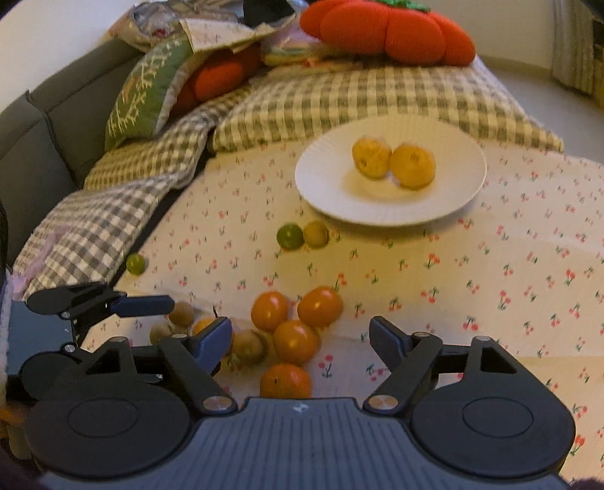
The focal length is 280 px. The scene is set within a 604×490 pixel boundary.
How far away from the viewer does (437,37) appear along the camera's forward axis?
329 mm

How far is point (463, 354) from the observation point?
0.248 feet

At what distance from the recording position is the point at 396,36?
1.133 ft

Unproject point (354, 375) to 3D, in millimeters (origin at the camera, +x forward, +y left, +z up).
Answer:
(195, -41, -90)

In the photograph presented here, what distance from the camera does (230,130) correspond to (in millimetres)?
458

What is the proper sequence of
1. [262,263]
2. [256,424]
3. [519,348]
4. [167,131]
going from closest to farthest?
[256,424] < [519,348] < [262,263] < [167,131]

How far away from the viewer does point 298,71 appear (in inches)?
19.54

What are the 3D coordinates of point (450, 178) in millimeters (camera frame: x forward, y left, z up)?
(260, -160, 83)

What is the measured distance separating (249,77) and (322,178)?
0.513 meters

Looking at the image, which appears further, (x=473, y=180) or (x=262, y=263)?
(x=262, y=263)

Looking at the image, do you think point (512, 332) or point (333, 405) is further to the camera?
point (512, 332)

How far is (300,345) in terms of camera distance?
204mm

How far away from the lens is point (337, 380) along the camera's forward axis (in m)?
0.197

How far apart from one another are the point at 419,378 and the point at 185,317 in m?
0.249

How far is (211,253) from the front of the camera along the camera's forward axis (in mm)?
332

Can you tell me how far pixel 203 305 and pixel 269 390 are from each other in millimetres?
138

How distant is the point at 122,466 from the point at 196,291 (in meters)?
0.280

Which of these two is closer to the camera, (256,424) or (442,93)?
(256,424)

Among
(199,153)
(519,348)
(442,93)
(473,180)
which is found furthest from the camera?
(199,153)

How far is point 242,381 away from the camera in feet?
0.716

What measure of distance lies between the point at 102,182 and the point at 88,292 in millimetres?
608

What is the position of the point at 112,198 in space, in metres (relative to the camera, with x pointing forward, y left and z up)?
(0.419, 0.339, 0.105)

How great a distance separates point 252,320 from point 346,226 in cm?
13.8
